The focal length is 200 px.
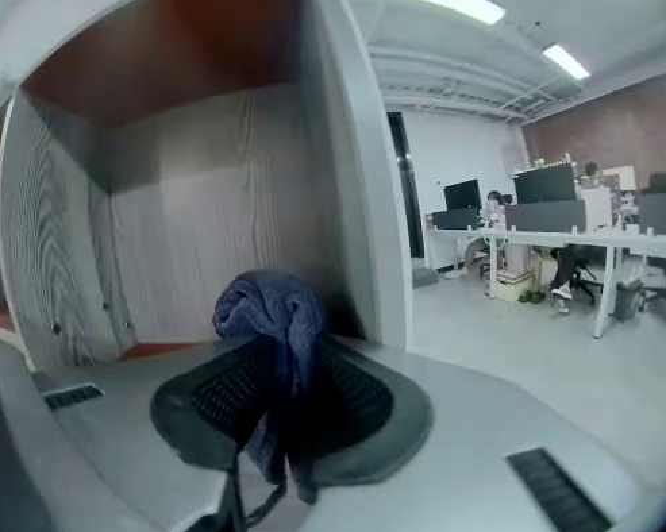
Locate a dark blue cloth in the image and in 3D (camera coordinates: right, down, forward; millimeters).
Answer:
(270, 311), at (-32, 24, 103)

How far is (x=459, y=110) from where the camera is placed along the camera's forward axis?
2.606m

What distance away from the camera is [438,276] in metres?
2.860

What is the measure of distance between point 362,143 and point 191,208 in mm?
189

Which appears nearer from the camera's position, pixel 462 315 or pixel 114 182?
pixel 114 182

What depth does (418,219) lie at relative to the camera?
2.918 m

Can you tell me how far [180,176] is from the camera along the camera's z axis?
16.2cm

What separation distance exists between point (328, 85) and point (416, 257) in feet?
10.538

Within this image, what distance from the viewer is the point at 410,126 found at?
264.1 centimetres

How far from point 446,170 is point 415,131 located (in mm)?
770

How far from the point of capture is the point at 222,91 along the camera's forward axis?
143 mm

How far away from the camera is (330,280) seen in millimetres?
204

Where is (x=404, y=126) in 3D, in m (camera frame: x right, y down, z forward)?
(1.165, -2.066, 2.636)

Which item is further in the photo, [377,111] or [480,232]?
[480,232]

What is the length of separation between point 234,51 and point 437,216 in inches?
117.26

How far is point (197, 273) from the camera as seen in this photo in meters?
0.186

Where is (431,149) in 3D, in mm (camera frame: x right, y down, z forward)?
(1581, -1727, 2736)

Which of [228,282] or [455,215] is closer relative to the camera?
[228,282]
